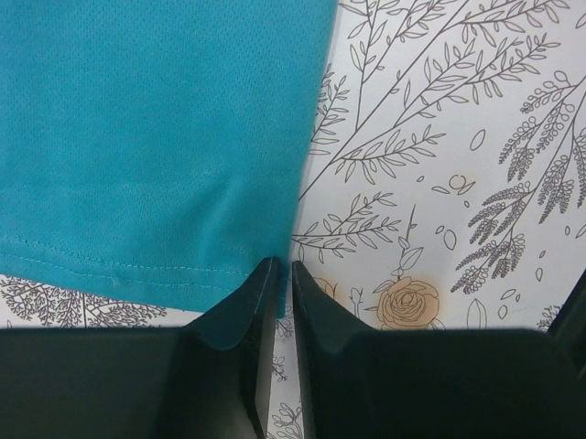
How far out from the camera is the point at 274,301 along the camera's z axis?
14.5cm

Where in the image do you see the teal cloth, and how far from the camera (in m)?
(157,137), 0.136 m

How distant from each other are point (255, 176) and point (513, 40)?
0.328 feet

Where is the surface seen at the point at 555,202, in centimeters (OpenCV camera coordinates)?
(10.3, -0.8, 13.6)

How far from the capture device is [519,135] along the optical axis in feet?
0.422

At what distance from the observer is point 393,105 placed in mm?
128

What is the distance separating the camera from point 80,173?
14.3 cm

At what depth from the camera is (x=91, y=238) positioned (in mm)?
151

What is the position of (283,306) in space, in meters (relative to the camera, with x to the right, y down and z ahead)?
(-0.001, 0.037, 0.157)

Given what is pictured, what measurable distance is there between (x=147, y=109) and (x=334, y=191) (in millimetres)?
77

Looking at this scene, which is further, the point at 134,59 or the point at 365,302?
the point at 365,302

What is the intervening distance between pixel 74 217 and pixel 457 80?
0.158 m

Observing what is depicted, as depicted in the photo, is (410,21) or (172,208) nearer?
(410,21)

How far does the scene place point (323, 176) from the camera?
0.139 meters

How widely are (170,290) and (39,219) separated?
0.205ft

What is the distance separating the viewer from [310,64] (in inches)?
4.88

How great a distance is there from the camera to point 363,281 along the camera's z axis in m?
0.152
